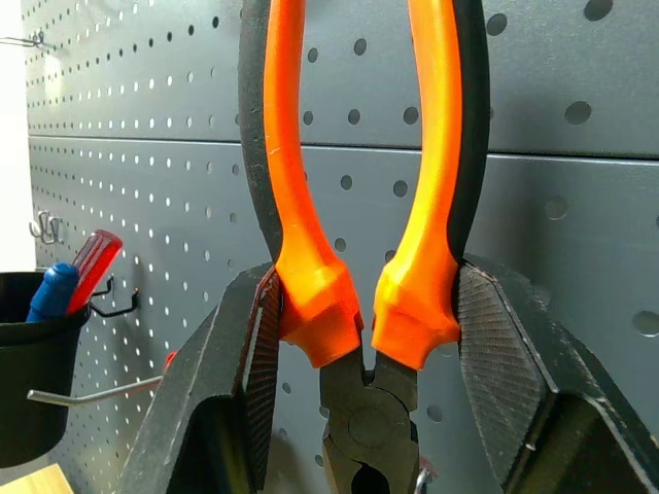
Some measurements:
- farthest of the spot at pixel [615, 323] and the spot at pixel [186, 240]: The spot at pixel [186, 240]
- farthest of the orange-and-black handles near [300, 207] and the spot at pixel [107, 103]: The spot at pixel [107, 103]
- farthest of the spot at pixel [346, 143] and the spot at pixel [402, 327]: The spot at pixel [346, 143]
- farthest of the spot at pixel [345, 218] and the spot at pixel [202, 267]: The spot at pixel [202, 267]
